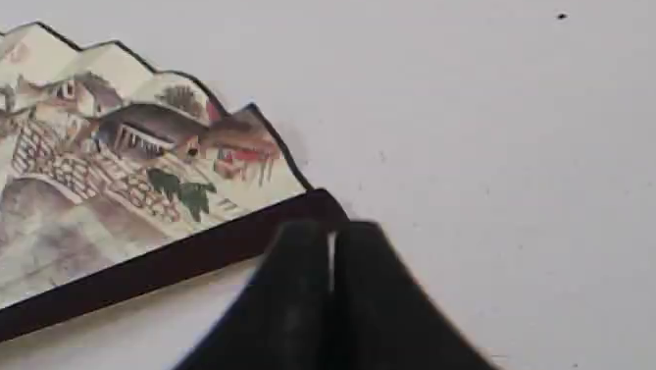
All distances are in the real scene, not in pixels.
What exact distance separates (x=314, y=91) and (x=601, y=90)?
0.168m

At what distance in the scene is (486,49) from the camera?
54.2 centimetres

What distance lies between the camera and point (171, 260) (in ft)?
1.382

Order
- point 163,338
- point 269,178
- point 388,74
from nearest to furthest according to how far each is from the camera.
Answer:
point 163,338 → point 269,178 → point 388,74

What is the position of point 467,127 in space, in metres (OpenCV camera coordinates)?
(0.078, -0.032, 0.496)

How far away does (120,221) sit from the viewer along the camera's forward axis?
17.14 inches

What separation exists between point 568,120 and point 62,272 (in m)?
0.280

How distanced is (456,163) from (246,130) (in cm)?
11.4

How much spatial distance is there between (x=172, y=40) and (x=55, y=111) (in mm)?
94

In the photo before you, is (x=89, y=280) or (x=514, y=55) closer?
(x=89, y=280)

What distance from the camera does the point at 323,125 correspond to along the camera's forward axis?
499 millimetres

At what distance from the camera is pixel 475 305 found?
41.3 centimetres

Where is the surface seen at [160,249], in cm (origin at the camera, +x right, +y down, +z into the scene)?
(-7.9, 3.0, 42.5)

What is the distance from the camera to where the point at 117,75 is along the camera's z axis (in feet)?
1.703

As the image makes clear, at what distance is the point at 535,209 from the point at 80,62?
27.9 centimetres

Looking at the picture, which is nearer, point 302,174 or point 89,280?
point 89,280

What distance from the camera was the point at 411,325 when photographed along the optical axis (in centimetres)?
8.8

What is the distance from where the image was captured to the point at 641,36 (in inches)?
21.62

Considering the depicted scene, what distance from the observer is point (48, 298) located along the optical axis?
0.401 meters

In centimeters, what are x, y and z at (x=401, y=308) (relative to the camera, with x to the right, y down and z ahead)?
(0.7, 1.2, 9.1)

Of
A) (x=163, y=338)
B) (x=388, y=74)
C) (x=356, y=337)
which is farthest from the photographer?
(x=388, y=74)

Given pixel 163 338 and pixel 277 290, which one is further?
pixel 163 338

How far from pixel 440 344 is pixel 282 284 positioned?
20mm
